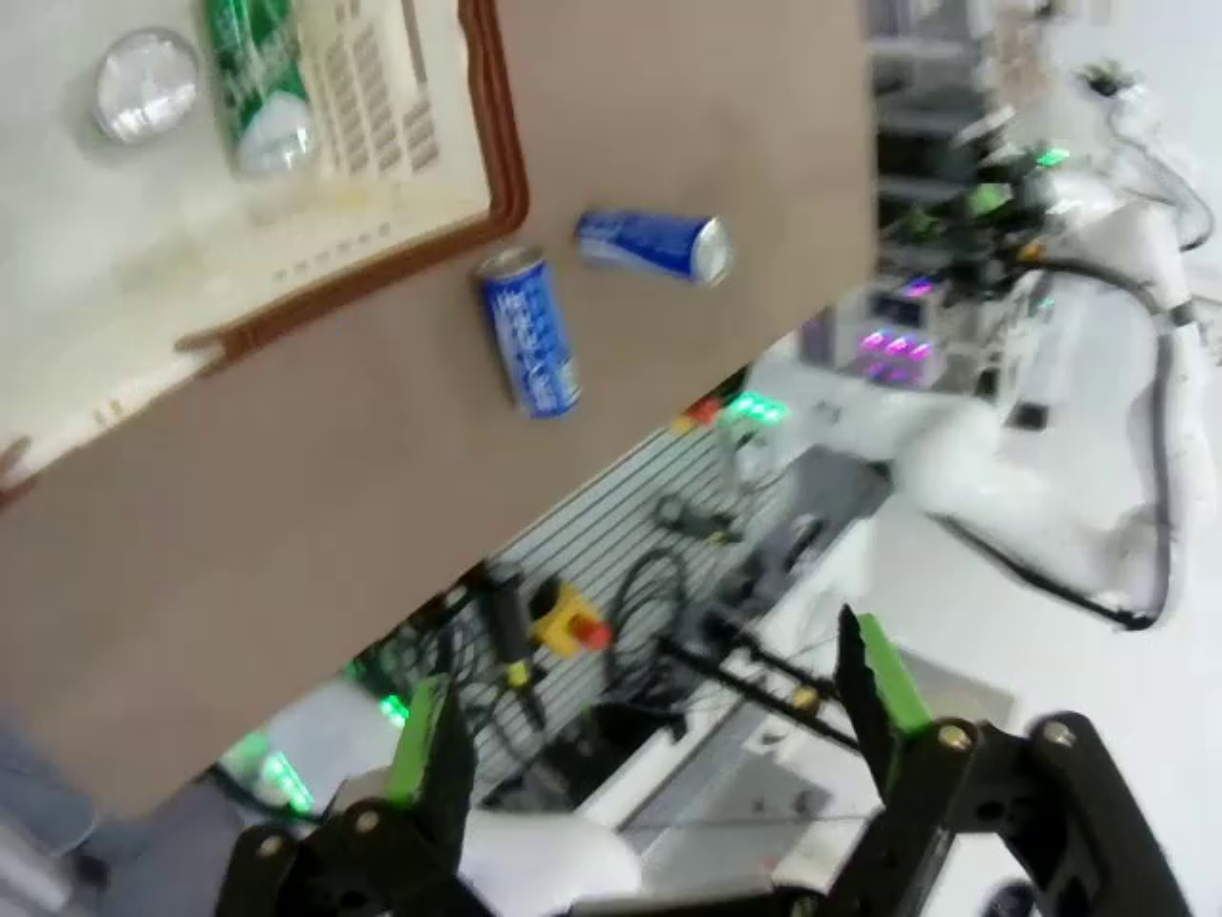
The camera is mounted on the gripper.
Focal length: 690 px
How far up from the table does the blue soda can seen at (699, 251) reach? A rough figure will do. It stands 13 centimetres high.
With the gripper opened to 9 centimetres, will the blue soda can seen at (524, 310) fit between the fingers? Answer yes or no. yes
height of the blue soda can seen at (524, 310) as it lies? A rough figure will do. Its top is 5 centimetres up.
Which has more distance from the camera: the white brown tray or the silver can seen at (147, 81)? It would be the white brown tray.
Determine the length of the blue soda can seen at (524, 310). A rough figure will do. around 14 centimetres
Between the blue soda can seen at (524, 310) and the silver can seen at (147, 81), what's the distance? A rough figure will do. Just about 33 centimetres.
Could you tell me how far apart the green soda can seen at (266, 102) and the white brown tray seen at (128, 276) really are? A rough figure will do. About 13 centimetres apart.
